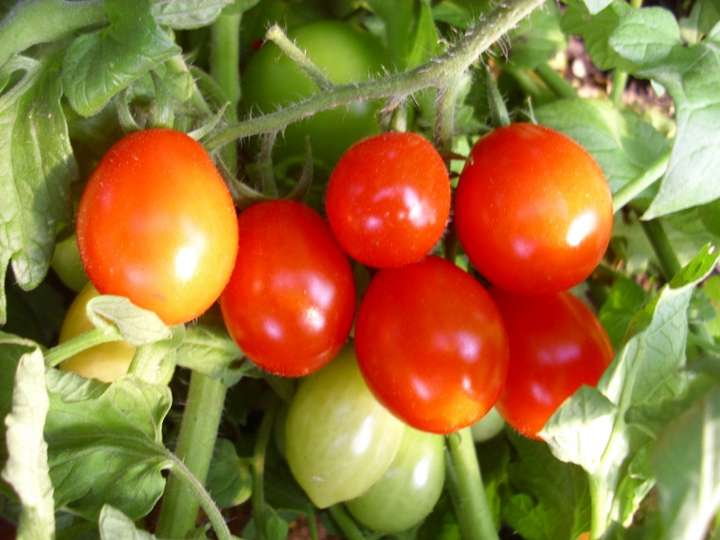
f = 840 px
Planning a pinch grasp on the green unripe tomato at column 339, row 434: how wide is it? Round it. Use a full sentence. -> The physical width of the green unripe tomato at column 339, row 434 comes out to 3cm.
Looking at this photo, what's the depth of the tomato cluster at column 400, row 309? Round it. Use a full sentence. -> From where the picture was taken, the tomato cluster at column 400, row 309 is about 19cm away.
What's the actual width across the green leaf at column 108, row 445? Round it. Use a full sentence. -> For the green leaf at column 108, row 445, the width is 3cm.
